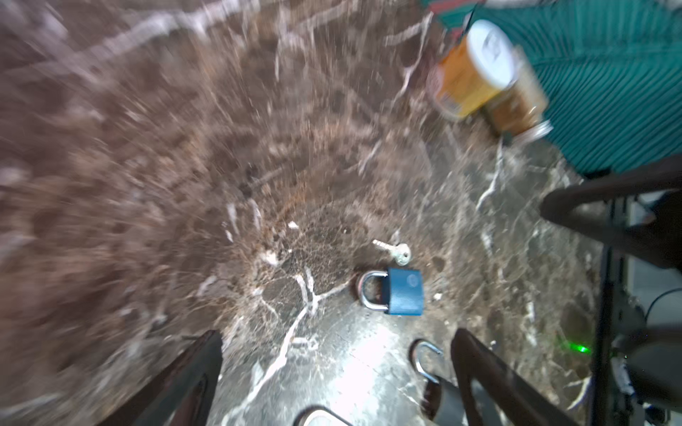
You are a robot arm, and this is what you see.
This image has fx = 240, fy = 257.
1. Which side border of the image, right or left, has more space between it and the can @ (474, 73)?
Left.
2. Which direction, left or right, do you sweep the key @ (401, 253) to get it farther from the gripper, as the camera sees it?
Right.
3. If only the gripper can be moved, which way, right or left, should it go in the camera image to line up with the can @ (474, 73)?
Right.
